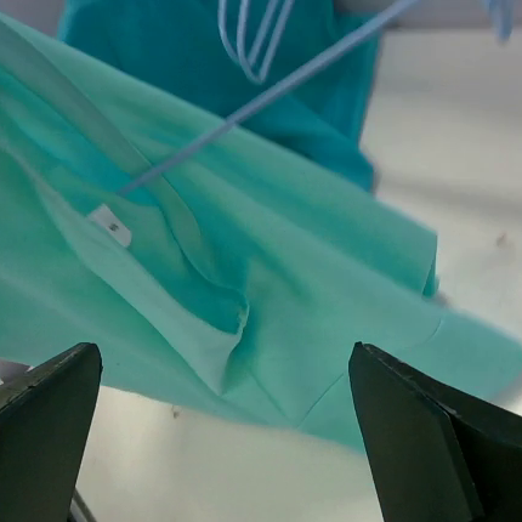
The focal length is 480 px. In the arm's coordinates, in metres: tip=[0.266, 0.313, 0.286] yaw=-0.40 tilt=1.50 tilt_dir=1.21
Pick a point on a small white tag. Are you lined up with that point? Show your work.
Small white tag: at (112, 225)
Going straight down, the gripper lands at: (432, 517)
Gap right in the picture ≈ -0.070 m
Gap up in the picture ≈ 0.097 m
Picture right, in the arm's axes = (cos(yaw), sin(yaw)) = (cos(-0.40), sin(-0.40)) = (0.921, -0.389)
Picture up, in the arm's axes = (-sin(yaw), cos(yaw)) = (0.389, 0.921)
Move = gap right × picture right + gap up × picture up = -0.070 × (0.921, -0.389) + 0.097 × (0.389, 0.921) = (-0.027, 0.117) m
Target = tip + move = (0.266, 0.313) + (-0.027, 0.117) = (0.239, 0.430) m
Length of the move = √((-0.027)² + 0.117²) = 0.120 m
Lined up (within 0.02 m)? 0.120 ≥ 0.02, so no
